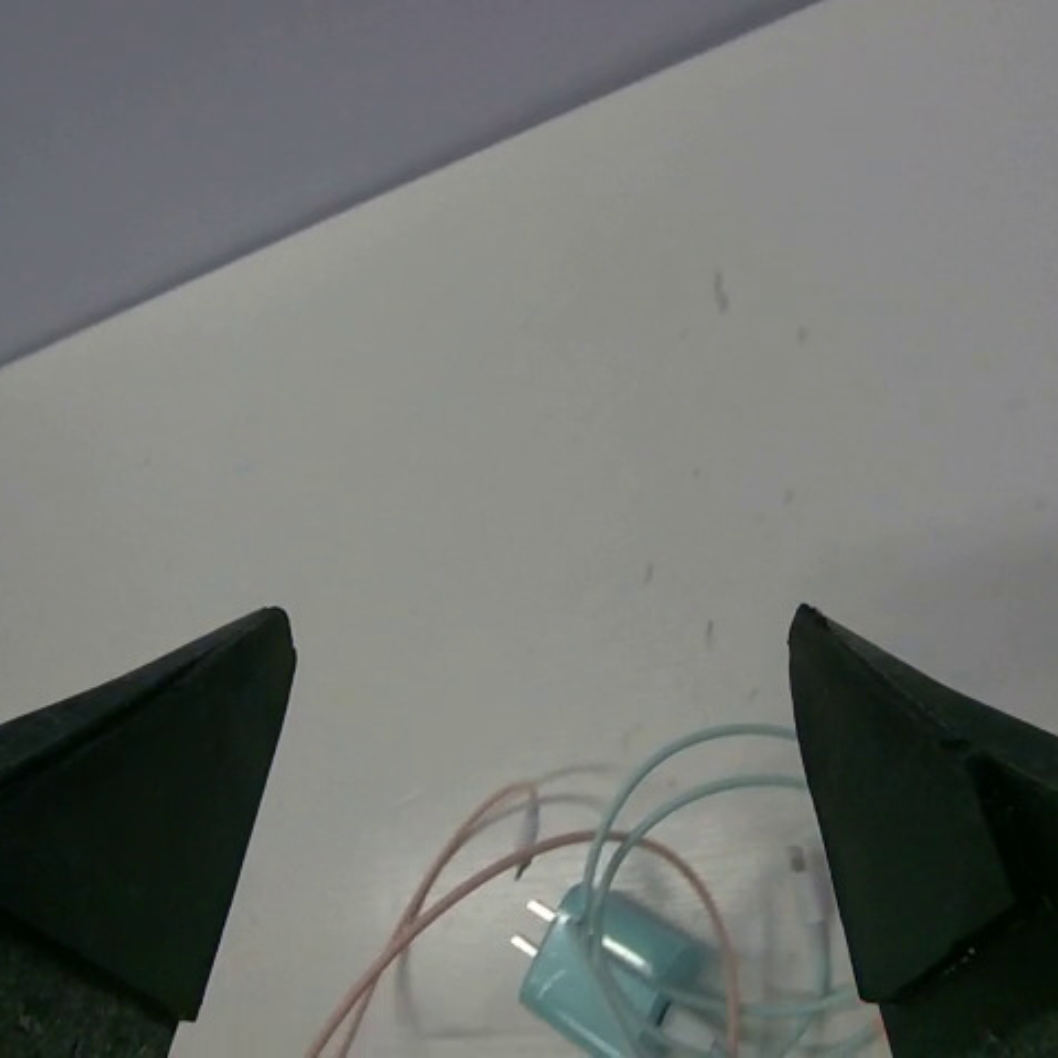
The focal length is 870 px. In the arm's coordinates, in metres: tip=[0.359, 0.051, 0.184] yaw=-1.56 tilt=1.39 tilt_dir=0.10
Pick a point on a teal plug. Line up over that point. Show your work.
Teal plug: pixel (605, 970)
Going straight down, the gripper lands at: (792, 803)
Offset right in the picture ≈ -0.061 m
Offset up in the picture ≈ -0.050 m
Picture right, in the arm's axes = (cos(yaw), sin(yaw)) = (cos(-1.56), sin(-1.56)) = (0.011, -1.000)
Picture up, in the arm's axes = (-sin(yaw), cos(yaw)) = (1.000, 0.011)
Move = offset right × picture right + offset up × picture up = -0.061 × (0.011, -1.000) + (-0.050) × (1.000, 0.011) = (-0.051, 0.060) m
Target = tip + move = (0.359, 0.051) + (-0.051, 0.060) = (0.308, 0.111) m
Distance to move = √((-0.051)² + 0.060²) = 0.079 m
Lined up before the move (within 0.02 m)? 0.079 ≥ 0.02, so no
